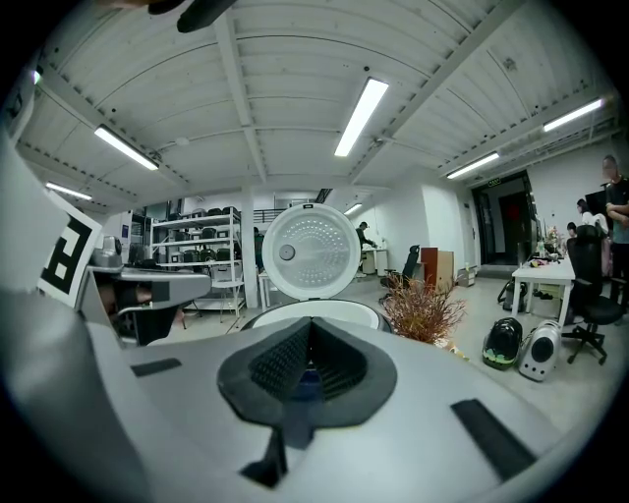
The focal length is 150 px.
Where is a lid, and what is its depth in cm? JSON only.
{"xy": [310, 251], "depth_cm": 40.6}
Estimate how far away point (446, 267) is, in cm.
237.2
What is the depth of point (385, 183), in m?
3.578
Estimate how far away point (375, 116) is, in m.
1.554
